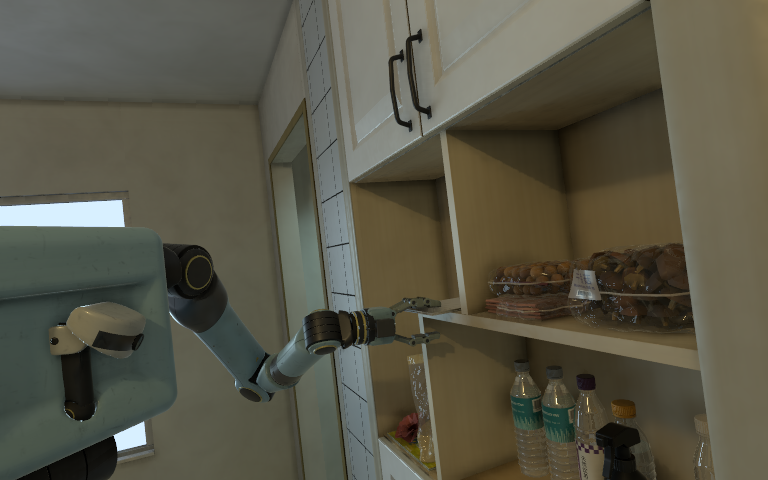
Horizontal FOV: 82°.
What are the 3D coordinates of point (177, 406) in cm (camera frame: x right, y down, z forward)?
(-115.3, 93.0, 245.6)

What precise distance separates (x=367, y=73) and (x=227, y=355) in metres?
0.708

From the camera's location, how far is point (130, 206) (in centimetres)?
243.7

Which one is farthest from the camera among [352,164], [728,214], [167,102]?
[167,102]

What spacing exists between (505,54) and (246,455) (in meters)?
2.674

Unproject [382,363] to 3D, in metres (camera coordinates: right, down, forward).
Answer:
(-0.004, 0.349, 1.243)

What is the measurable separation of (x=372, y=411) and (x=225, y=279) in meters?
1.643

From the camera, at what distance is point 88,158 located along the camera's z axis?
7.798 feet

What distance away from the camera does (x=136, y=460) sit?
236.3 centimetres

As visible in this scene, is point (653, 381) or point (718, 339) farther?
point (653, 381)

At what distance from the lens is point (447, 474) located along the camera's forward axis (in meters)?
0.936

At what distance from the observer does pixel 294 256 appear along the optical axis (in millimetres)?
2535

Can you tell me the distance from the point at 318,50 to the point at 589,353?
3.944 feet

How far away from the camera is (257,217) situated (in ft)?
8.842

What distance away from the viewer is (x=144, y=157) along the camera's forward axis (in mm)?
2481

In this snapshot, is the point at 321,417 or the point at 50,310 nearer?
the point at 50,310

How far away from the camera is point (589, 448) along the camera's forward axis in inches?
30.60

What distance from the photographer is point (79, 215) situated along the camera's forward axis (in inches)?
94.69

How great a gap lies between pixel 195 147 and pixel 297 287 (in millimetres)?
1022

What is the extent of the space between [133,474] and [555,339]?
2.616m

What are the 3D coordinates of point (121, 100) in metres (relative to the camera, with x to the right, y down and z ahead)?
(-1.456, -0.774, 2.439)

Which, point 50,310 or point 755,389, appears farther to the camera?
point 50,310

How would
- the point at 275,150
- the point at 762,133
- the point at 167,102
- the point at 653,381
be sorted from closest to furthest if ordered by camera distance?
the point at 762,133, the point at 653,381, the point at 275,150, the point at 167,102
